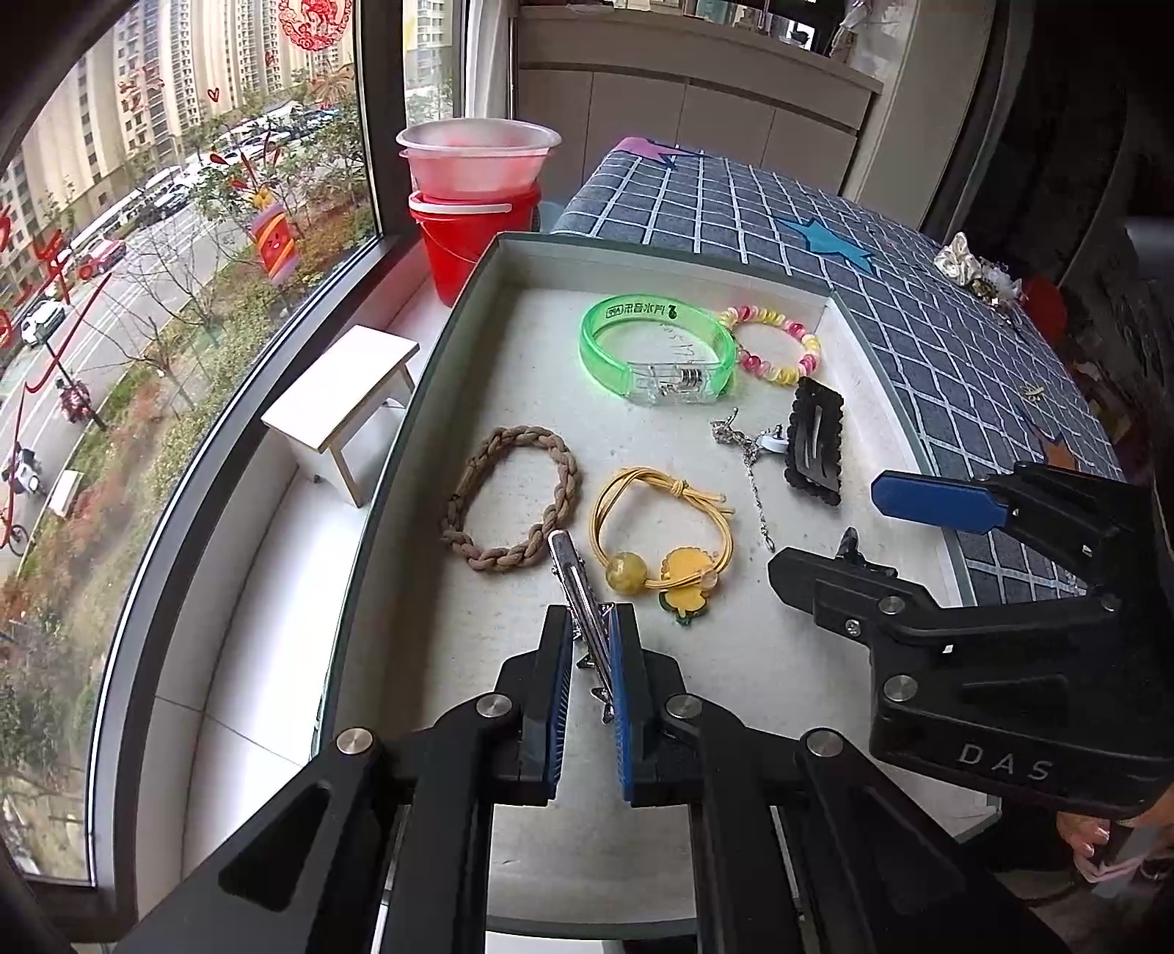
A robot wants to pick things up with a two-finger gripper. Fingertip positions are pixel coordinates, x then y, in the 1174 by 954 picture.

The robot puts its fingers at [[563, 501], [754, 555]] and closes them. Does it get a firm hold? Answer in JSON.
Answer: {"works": true}

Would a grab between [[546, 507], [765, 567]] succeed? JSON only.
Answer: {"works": true}

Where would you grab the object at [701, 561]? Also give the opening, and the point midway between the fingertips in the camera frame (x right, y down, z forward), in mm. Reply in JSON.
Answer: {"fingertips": [[569, 496], [748, 583]], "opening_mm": 71, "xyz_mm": [23, 13, 157]}

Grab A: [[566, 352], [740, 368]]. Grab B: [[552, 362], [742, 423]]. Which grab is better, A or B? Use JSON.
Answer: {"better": "A", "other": "slips"}

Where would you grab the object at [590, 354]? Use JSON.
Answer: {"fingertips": [[568, 330], [743, 376]]}

